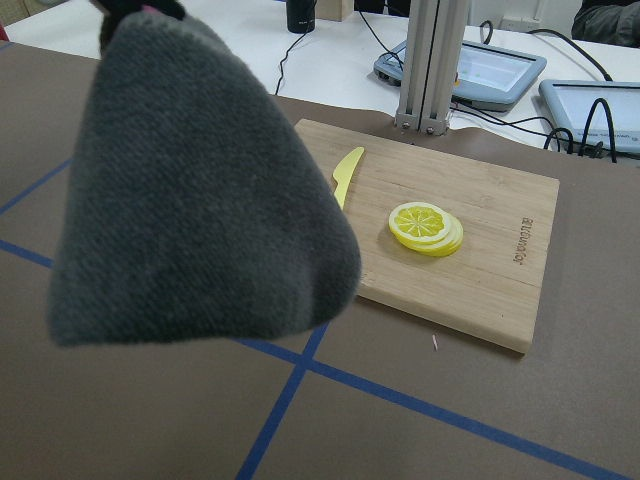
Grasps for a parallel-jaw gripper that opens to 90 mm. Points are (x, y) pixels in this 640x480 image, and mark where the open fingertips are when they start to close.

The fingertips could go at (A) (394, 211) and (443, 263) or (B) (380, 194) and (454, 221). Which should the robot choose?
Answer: A

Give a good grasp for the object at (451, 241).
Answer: [[378, 226], [471, 244]]

